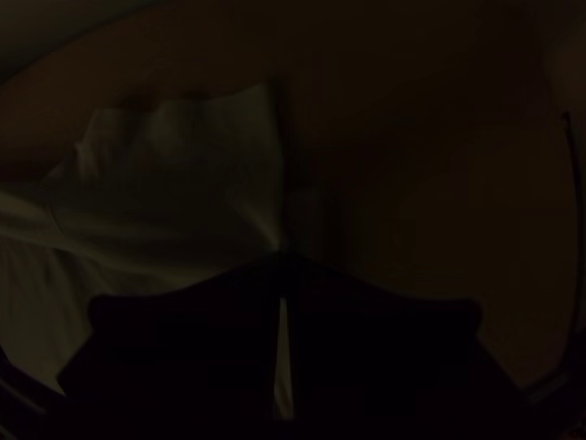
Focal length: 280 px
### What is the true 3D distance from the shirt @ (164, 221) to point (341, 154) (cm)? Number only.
11.4

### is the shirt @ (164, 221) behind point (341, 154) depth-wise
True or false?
False

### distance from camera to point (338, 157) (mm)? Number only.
173

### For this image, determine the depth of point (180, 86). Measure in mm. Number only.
173

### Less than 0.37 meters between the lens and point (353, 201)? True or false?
True

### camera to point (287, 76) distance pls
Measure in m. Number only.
0.173

